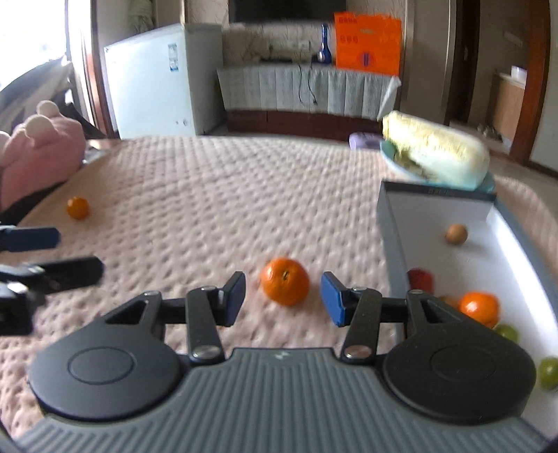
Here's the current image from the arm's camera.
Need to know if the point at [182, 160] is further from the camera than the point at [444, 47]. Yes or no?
no
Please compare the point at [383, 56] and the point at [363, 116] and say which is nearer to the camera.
The point at [383, 56] sits closer.
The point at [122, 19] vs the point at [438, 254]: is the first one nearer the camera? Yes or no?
no
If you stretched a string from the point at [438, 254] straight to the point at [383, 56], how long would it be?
Looks like 1.49m.
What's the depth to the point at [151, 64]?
Looks like 1.42m.
